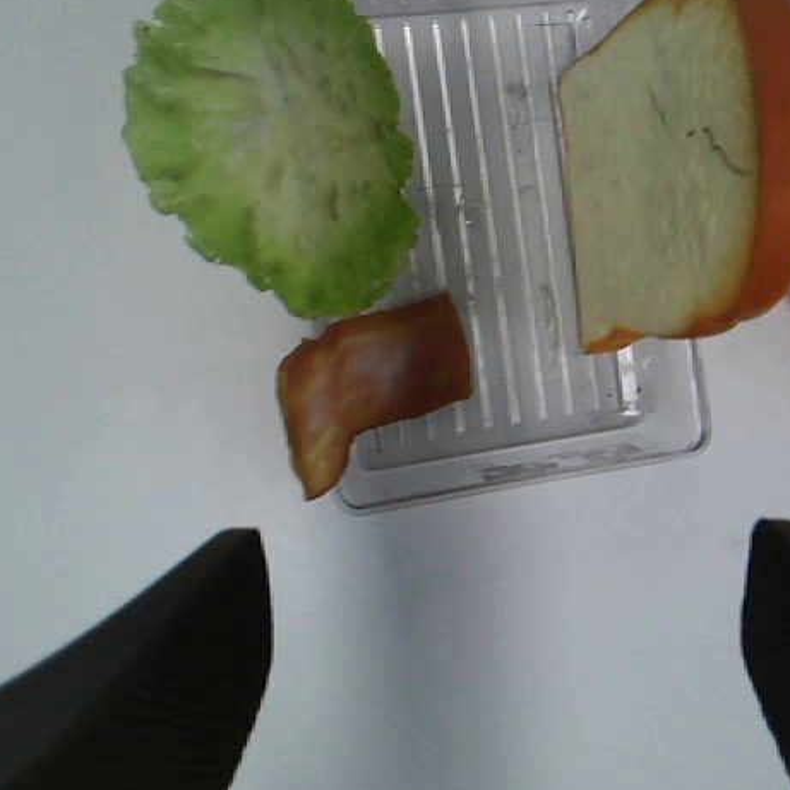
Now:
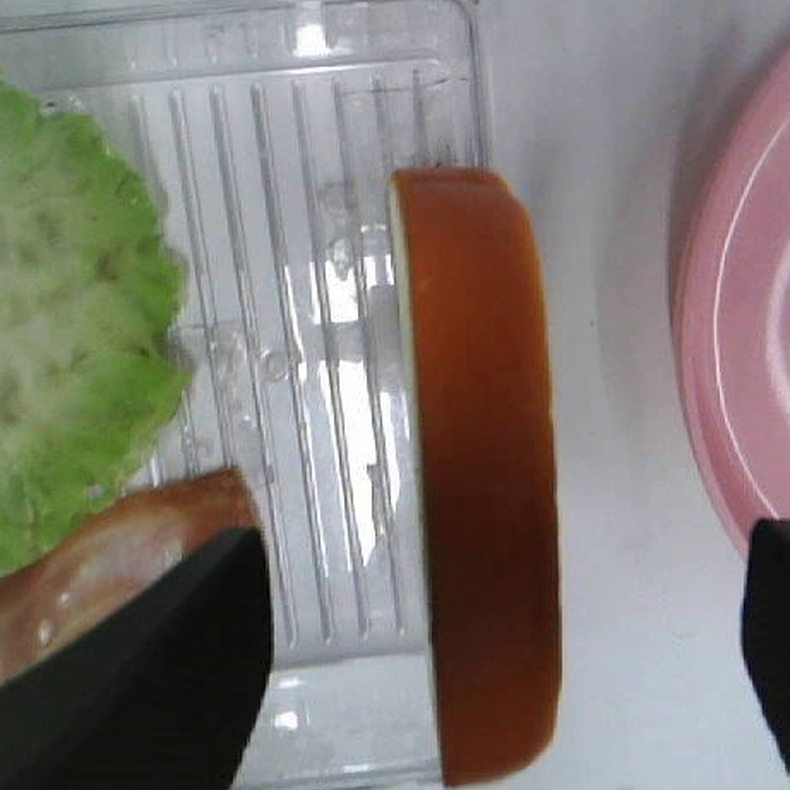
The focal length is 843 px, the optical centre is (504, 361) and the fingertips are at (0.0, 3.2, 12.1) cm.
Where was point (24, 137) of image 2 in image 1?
[341, 29]
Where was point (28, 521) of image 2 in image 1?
[345, 291]
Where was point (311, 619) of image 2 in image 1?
[502, 408]
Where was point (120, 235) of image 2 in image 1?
[382, 112]
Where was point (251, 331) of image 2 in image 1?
[458, 193]
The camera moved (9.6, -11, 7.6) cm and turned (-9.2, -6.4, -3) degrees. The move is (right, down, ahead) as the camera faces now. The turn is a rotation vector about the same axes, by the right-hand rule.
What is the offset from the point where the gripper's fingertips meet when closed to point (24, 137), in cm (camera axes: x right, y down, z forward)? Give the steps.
Same point in image 1: (341, 29)
Lens distortion: small
Without the rotation = (341, 29) rotated by (9.2, 6.4, 3) degrees = (450, -139)
Disparity in x = 450 − 24 = 426 px
Pixels from centre = 450 − 504 = -54 px
Depth = (focal length × move right − pixels from centre × move ahead) ÷ disparity = (843 × 9.6 − (-54) × 7.6) ÷ 426 = (8092.8 − (-410.4)) ÷ 426 = 8503.2 ÷ 426 = 20.0 cm
Right of the camera ≈ -11.2 cm
Down from the camera ≈ -5.2 cm
From the fingertips = (right, down, depth) − fingertips = (-11.2, -5.2, 20.0) − (0.0, 3.2, 12.1) = (-11.2, -8.4, 7.9) cm
If I closed now, would that point be between the fingertips? no
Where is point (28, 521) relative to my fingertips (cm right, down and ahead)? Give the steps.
Same point in image 1: (345, 291)
Lens distortion: small
Without the rotation = (345, 291) rotated by (9.2, 6.4, 3) degrees = (446, 148)
Disparity in x = 446 − 28 = 418 px
Pixels from centre = 446 − 504 = -58 px
Depth = (focal length × move right − pixels from centre × move ahead) ÷ disparity = (843 × 9.6 − (-58) × 7.6) ÷ 418 = (8092.8 − (-440.8)) ÷ 418 = 8533.6 ÷ 418 = 20.4 cm
Right of the camera = (x − centre x) × depth ÷ focal length = (28 − 504) × 20.4 ÷ 843 = -11.5 cm
Down from the camera = (y − centre y) × depth ÷ focal length = (521 − 361) × 20.4 ÷ 843 = 3.9 cm
From the fingertips = (right, down, depth) − fingertips = (-11.5, 3.9, 20.4) − (0.0, 3.2, 12.1) = (-11.5, 0.7, 8.3) cm
If I closed now, would that point be between the fingertips? no
